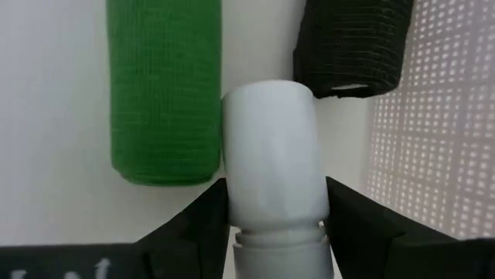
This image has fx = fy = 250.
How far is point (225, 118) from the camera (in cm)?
9.1
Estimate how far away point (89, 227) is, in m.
0.110
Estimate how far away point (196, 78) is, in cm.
7.8
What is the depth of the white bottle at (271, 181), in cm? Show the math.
Real size ≈ 3.4 cm
Opposite edges: (227, 186), (325, 177)
Apparent size = √((325 - 227)² + (186 - 177)²) = 98 px
Distance from the camera = focal length × real size / apparent size = 250 × 3.4 / 98 = 8.7 cm
